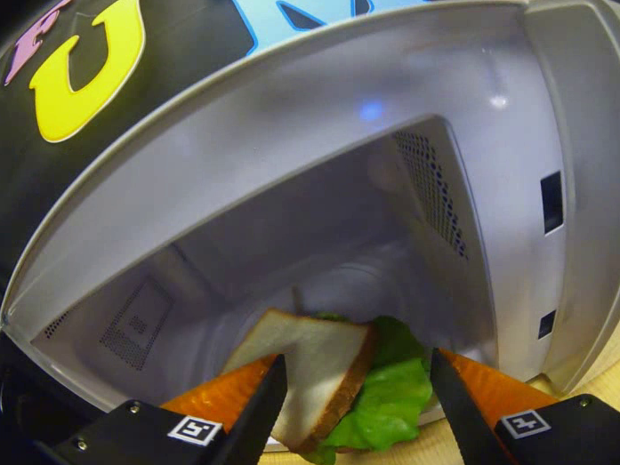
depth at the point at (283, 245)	33.4 cm
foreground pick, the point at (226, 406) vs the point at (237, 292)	The point at (226, 406)
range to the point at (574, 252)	7.2 cm
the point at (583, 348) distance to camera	8.2 cm
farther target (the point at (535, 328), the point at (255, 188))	The point at (535, 328)
